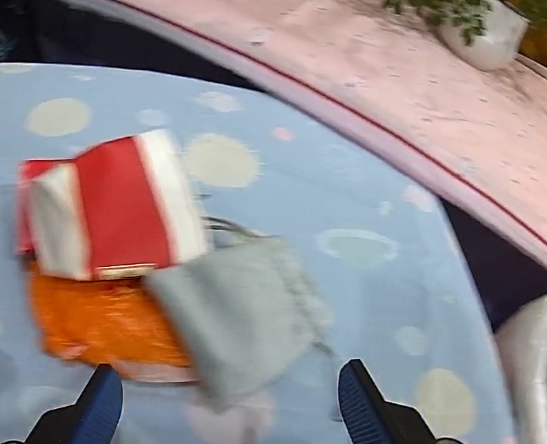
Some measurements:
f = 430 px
the spot at (406, 72) z distance from camera (mm):
510
the spot at (434, 202) distance to camera (mm):
402
dist the spot at (123, 153) to the spot at (353, 366) (mm):
164
the spot at (353, 366) camera range (mm):
111
Distance (the spot at (145, 307), the spot at (406, 72)) (mm):
457
